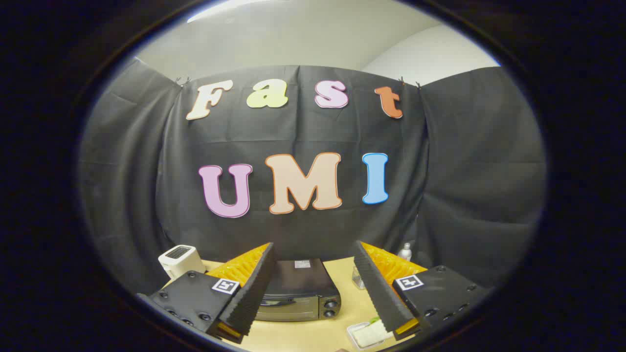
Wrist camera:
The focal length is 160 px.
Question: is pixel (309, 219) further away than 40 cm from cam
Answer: yes

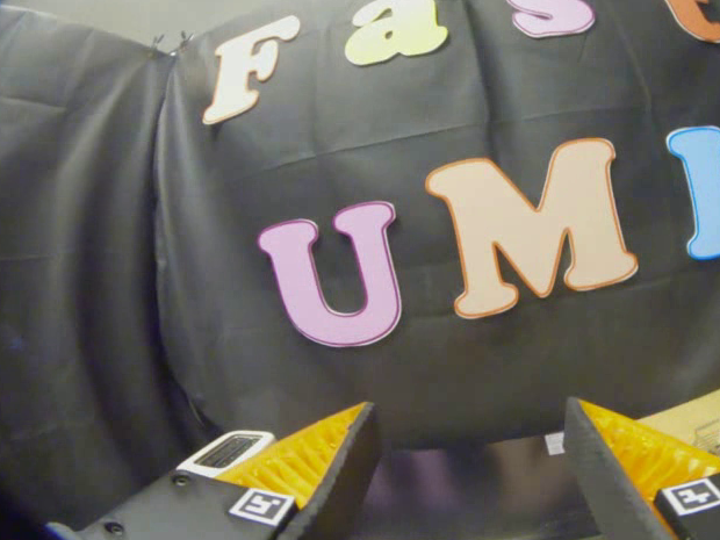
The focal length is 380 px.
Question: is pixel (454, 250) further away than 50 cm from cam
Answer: yes

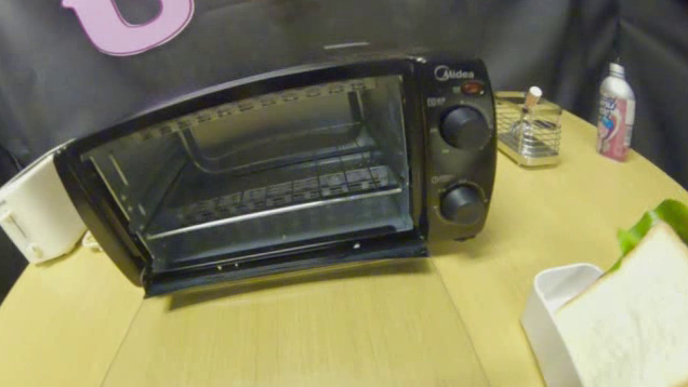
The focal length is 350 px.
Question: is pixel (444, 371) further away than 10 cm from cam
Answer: yes

